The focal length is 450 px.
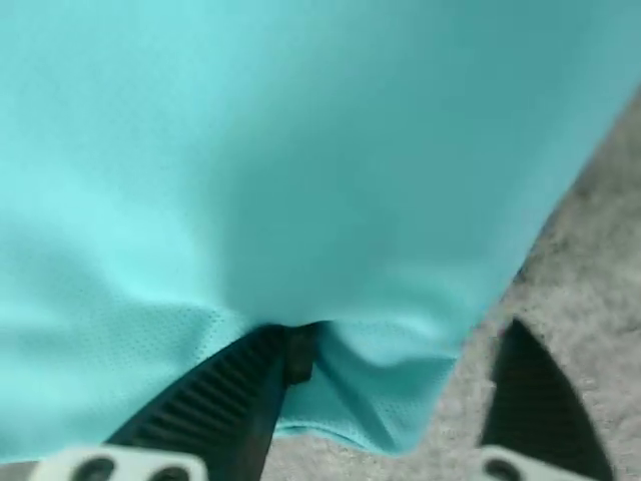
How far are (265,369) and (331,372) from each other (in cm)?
2.7

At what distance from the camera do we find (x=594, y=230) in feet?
0.347

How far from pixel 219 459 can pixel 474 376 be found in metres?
0.085

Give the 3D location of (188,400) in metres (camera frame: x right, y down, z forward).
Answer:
(-0.028, 0.032, 0.091)

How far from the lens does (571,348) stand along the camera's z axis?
13.3cm

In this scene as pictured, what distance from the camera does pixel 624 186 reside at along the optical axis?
0.324 ft

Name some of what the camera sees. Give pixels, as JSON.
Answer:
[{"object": "teal shirt", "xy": [299, 151]}]

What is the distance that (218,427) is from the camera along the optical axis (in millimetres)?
87

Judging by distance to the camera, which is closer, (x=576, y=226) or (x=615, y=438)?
(x=576, y=226)

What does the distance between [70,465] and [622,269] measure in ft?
0.412

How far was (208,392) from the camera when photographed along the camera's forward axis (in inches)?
3.69

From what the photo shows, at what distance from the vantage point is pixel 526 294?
0.113 meters

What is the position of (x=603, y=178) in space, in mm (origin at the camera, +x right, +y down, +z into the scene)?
(58, -13, 97)

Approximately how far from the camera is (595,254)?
0.110 metres

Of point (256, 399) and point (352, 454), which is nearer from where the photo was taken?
point (256, 399)

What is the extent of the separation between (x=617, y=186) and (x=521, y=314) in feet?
0.126

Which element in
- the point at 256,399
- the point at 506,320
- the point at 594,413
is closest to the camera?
the point at 256,399

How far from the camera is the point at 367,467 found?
17.1 cm
